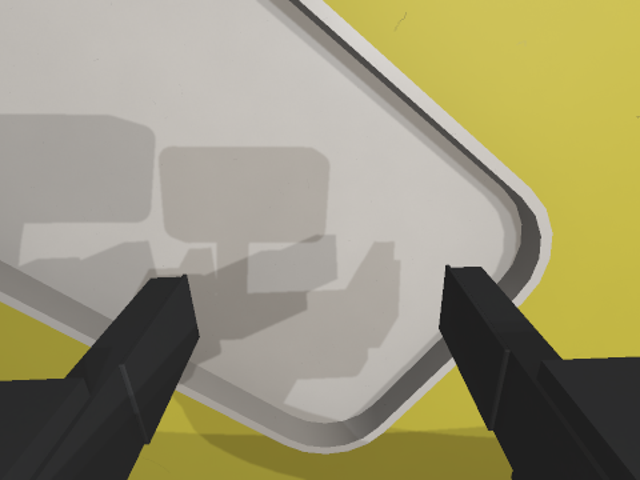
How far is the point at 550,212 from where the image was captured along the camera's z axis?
183mm

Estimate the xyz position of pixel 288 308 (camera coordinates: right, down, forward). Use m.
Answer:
(-0.017, 0.037, 0.198)

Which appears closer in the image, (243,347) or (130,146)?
(130,146)

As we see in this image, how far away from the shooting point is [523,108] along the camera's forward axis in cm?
16.5

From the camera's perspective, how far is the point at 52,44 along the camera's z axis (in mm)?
151

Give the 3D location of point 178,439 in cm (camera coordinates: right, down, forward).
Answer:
(-9.1, 12.7, 23.6)

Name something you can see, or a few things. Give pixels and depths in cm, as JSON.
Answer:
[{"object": "tray", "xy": [212, 188], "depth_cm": 17.4}]

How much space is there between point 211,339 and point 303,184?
0.102 meters

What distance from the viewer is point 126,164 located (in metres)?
0.169

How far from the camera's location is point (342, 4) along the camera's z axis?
0.150 metres

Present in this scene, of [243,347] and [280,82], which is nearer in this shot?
[280,82]

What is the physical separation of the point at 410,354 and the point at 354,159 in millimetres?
117

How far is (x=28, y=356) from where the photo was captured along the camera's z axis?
211mm

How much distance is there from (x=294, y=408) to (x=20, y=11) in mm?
232

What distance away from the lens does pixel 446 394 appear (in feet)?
0.741

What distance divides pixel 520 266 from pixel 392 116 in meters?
0.100

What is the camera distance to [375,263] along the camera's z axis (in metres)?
0.189
